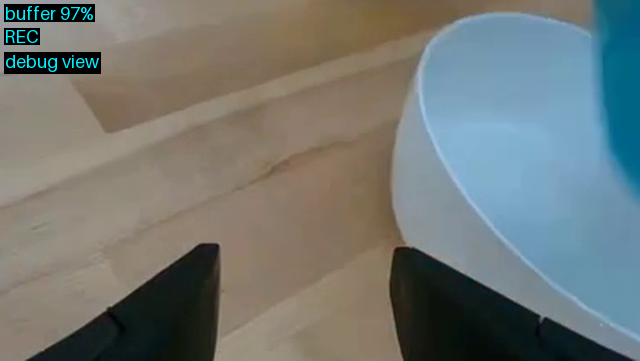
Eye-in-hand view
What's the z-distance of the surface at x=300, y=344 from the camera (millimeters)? About 182 mm.
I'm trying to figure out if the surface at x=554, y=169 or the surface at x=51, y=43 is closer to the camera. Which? The surface at x=51, y=43.
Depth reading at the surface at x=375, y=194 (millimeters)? About 234 mm.
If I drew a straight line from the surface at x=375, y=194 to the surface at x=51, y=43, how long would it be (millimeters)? About 152 mm.
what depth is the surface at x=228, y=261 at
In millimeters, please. About 191 mm.
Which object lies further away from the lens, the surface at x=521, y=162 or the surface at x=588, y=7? The surface at x=588, y=7.
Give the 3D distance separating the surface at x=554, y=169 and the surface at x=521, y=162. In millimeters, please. About 15 mm.
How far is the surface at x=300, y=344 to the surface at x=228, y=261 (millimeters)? About 37 mm.
